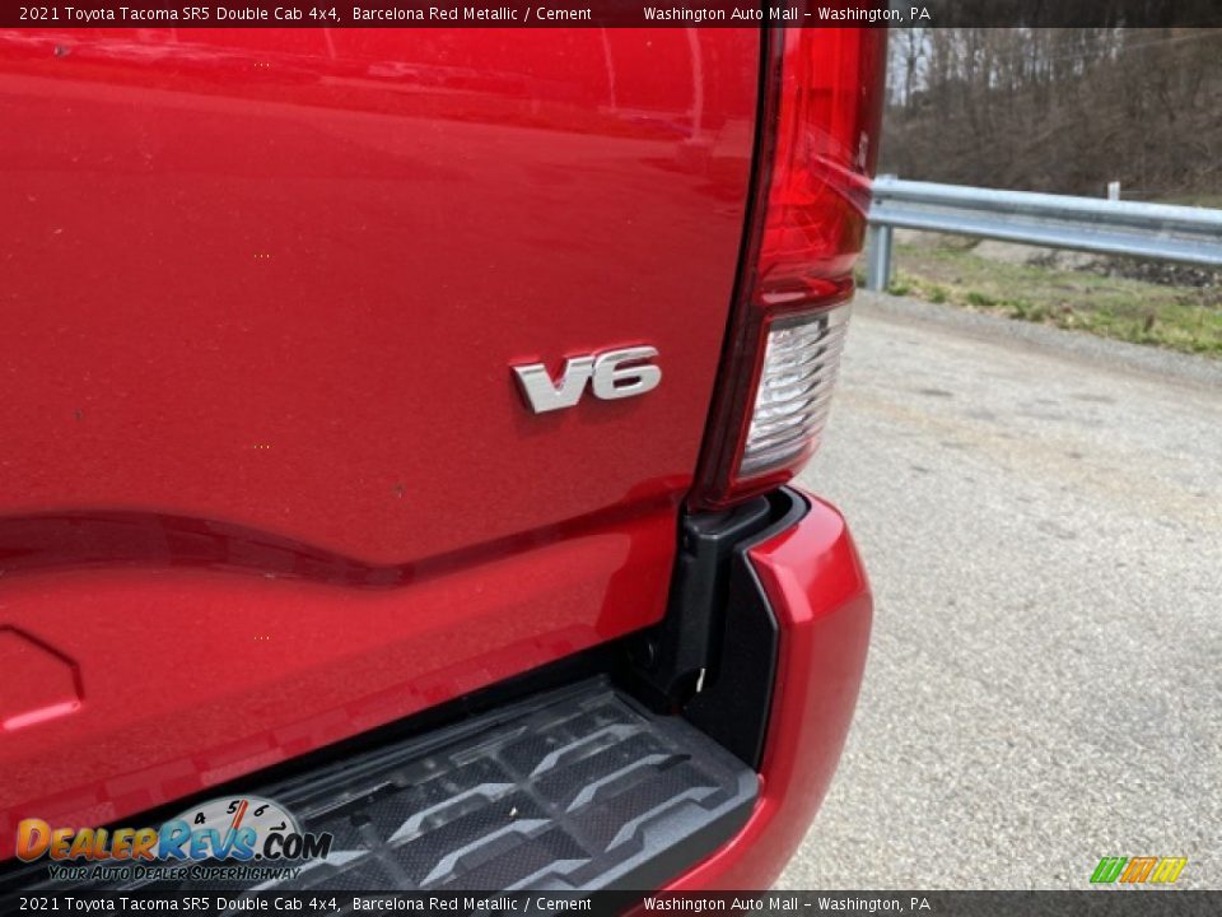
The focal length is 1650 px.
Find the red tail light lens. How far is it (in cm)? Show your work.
Location: (794, 257)
Edge pixels: (749, 494), (844, 28)
Apparent size = sqrt((844 - 749)^2 + (494 - 28)^2) = 476 px
True size ≈ 30.6 cm
Depth = focal length * true size / apparent size = 1650 * 30.6 / 476 = 106.1 cm
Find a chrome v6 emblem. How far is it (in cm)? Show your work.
Location: (587, 369)
Edge pixels: (522, 390), (658, 367)
Apparent size = sqrt((658 - 522)^2 + (390 - 367)^2) = 138 px
True size ≈ 8.4 cm
Depth = focal length * true size / apparent size = 1650 * 8.4 / 138 = 100.4 cm
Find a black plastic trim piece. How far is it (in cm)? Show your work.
Location: (718, 628)
Edge pixels: (703, 730), (741, 506)
Apparent size = sqrt((741 - 703)^2 + (730 - 506)^2) = 227 px
True size ≈ 15.5 cm
Depth = focal length * true size / apparent size = 1650 * 15.5 / 227 = 112.7 cm
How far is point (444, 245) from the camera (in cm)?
92.3
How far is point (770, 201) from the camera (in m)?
1.020
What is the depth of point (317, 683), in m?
0.963
